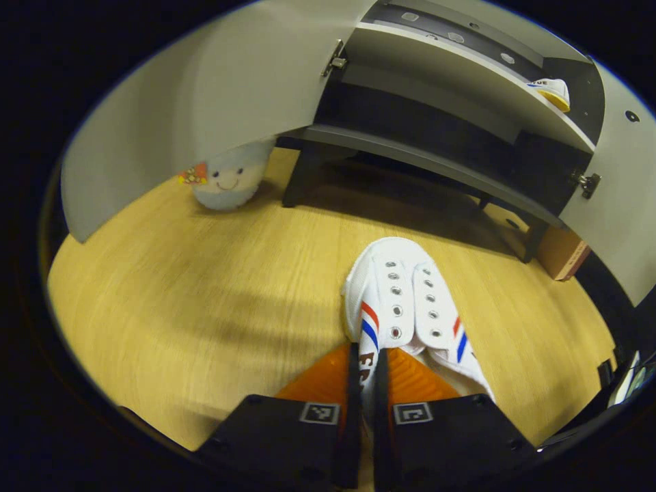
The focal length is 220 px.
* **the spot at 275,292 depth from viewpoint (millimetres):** 202
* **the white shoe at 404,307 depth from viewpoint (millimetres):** 148
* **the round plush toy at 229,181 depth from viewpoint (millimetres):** 245
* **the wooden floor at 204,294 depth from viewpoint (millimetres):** 180
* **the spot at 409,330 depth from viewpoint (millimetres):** 132
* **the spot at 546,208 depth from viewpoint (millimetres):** 268
